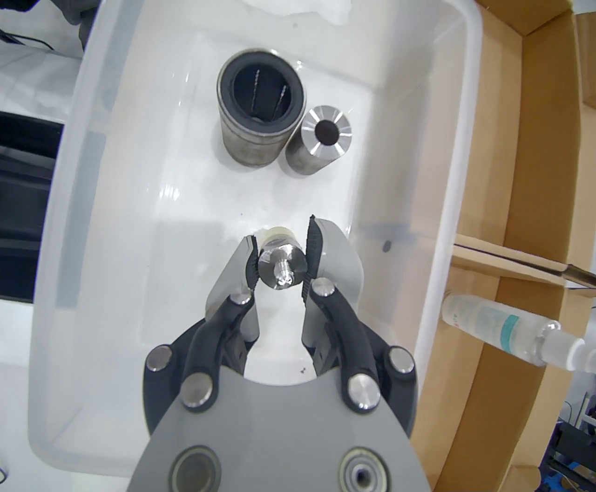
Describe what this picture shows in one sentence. A two-fingered gripper holds a small shiny metal piece over a translucent plastic bin containing two hollow metal cylinders, with cardboard boxes and a clear bottle to the right.
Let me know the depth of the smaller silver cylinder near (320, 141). 15.9 cm
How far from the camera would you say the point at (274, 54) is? 12.6 cm
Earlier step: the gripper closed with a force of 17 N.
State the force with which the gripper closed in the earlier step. The gripper closed with a force of 17 N.
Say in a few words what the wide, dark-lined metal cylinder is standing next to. A smaller hollow metal cylinder
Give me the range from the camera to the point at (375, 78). 20.1 cm
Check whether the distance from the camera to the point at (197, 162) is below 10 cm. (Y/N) N
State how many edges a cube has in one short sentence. A cube has twelve edges.
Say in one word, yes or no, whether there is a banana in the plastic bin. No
